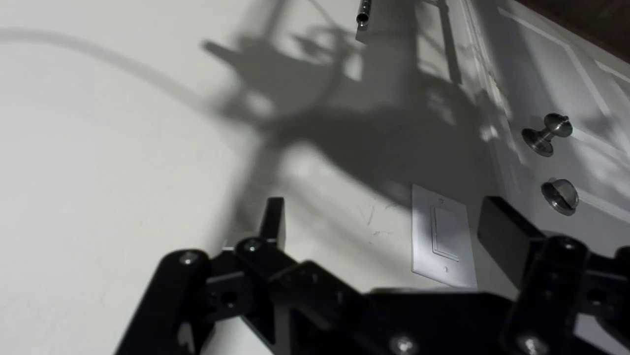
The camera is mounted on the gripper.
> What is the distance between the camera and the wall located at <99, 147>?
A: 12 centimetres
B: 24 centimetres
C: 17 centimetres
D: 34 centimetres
D
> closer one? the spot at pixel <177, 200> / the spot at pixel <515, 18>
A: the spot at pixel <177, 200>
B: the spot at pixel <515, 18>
A
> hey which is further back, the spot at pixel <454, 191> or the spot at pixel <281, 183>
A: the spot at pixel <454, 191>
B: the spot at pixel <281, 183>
A
